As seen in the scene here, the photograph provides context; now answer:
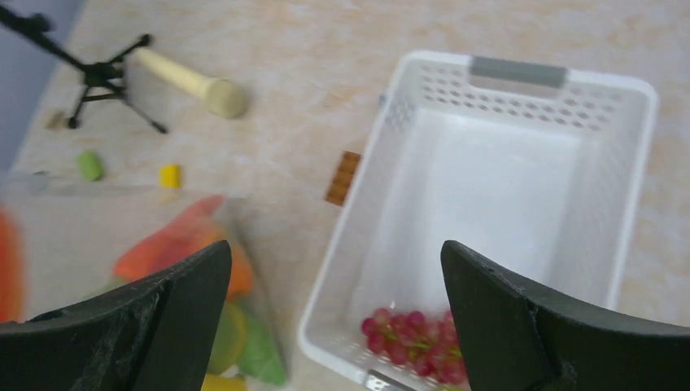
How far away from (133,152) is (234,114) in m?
0.182

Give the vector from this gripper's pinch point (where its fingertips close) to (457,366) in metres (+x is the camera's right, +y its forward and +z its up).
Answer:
(0.097, 0.140, -0.119)

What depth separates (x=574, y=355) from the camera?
64mm

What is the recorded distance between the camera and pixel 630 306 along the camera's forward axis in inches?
11.94

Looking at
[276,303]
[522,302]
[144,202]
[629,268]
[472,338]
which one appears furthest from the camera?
[144,202]

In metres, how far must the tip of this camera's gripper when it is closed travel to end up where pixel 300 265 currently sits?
0.260

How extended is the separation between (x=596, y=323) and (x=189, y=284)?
0.334 ft

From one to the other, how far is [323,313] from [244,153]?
0.812 ft

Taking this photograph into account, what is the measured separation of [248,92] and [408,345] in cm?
38.5

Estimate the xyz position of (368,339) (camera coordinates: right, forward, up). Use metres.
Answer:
(0.022, 0.333, -0.134)

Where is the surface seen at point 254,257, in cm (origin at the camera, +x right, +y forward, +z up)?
(-10.8, 41.7, -7.1)

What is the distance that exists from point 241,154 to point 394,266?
0.817 feet

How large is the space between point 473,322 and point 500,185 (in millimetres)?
281

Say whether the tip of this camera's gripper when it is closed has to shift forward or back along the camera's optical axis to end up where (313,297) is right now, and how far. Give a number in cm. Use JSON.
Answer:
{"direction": "forward", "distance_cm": 14.7}

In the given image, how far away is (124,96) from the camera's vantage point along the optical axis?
0.535m

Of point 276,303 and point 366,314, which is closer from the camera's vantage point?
point 366,314

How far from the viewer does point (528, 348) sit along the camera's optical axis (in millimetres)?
80

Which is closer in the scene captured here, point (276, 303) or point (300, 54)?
point (276, 303)

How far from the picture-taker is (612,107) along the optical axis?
302mm

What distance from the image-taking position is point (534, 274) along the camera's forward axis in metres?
0.330

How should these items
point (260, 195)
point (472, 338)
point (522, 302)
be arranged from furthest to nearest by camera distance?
point (260, 195) > point (472, 338) > point (522, 302)

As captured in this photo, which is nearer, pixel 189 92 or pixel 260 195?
pixel 260 195

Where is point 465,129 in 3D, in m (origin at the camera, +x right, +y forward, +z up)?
(0.132, 0.388, 0.075)

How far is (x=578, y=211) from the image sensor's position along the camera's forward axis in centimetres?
33.2

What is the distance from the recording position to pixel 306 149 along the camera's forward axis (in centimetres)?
44.1

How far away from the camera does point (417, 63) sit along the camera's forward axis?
1.125 feet

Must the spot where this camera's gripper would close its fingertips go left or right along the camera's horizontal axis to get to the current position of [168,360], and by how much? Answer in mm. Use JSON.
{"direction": "left", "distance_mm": 43}
